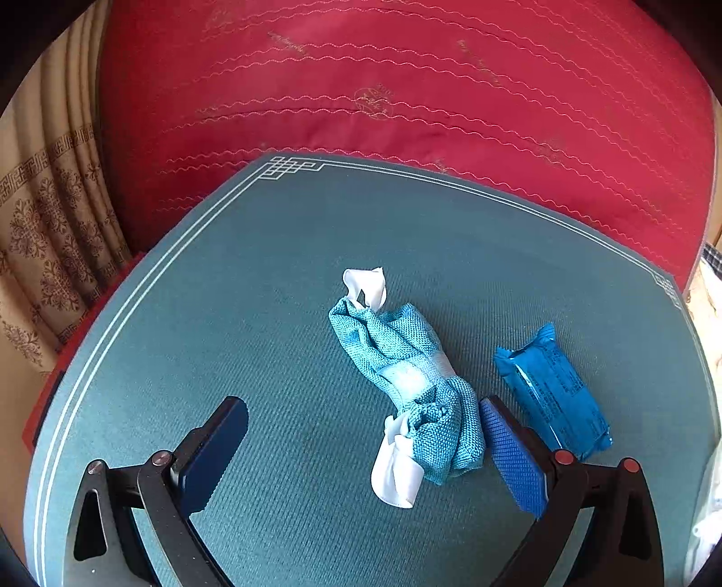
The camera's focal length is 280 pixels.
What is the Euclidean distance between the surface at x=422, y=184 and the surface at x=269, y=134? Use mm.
308

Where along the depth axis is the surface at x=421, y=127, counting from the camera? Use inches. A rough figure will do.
15

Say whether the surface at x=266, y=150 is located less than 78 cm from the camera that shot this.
yes

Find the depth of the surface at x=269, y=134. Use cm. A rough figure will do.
40

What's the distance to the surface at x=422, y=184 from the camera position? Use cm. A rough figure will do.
31

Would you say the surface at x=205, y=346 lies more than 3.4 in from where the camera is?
yes

